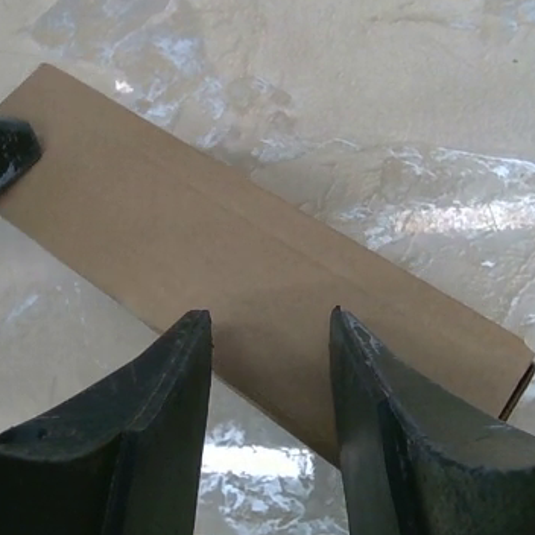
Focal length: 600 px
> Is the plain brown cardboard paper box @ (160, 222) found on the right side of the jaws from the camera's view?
nope
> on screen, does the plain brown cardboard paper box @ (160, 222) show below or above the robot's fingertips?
above
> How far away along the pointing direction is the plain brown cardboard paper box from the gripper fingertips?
0.036 m
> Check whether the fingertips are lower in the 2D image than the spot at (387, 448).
nope
